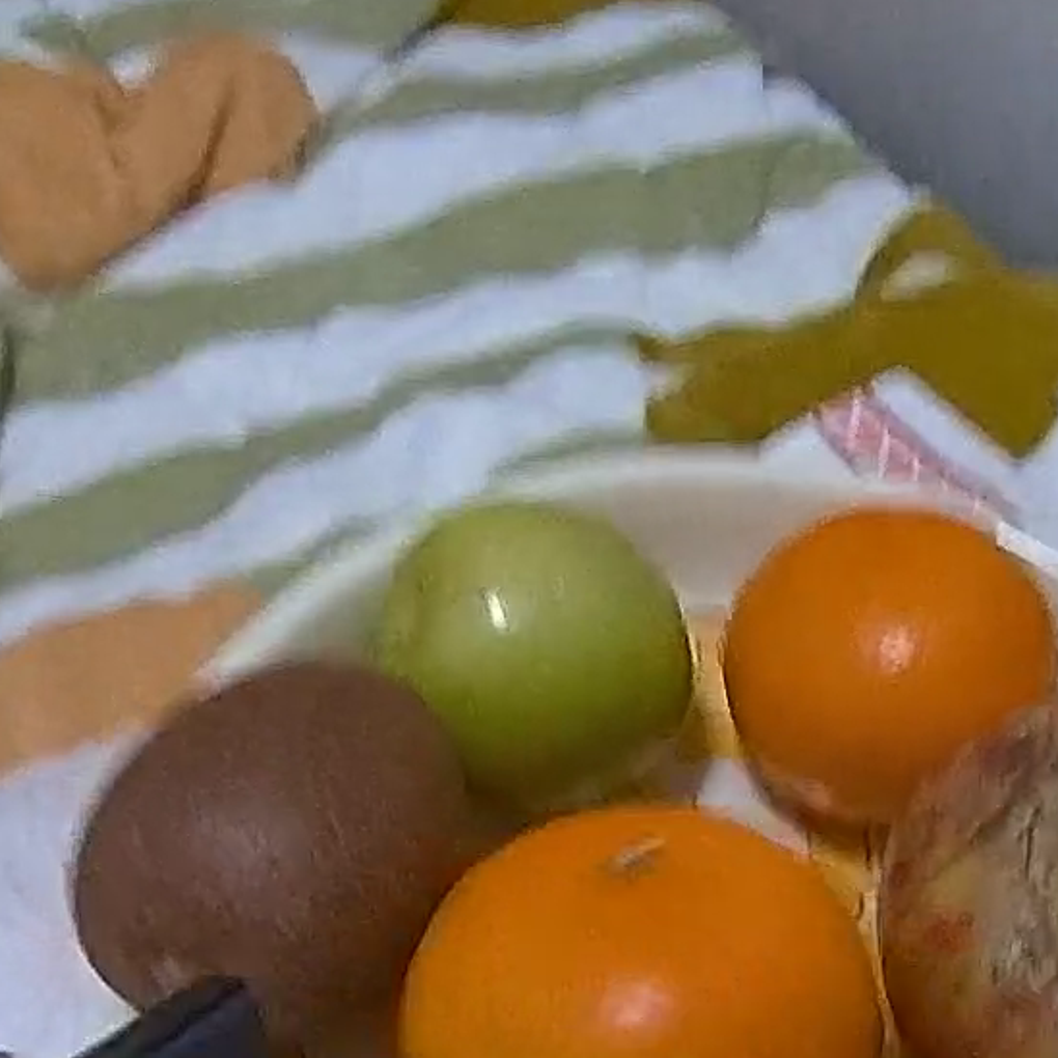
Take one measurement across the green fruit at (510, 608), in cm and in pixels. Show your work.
Physical span ≈ 5.5 cm
Edge pixels: (436, 518), (647, 777)
Apparent span = √((647 − 436)² + (777 − 518)²) = 334 px
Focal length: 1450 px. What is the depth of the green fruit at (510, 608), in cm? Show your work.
Depth = focal length × physical span / apparent span = 1450 × 5.5 / 334 = 23.9 cm
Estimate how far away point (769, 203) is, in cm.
71.9
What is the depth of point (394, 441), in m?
0.541
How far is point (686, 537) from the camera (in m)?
0.279
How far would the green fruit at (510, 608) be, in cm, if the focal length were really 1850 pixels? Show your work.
Depth = focal length × physical span / apparent span = 1850 × 5.5 / 334 = 30.5 cm
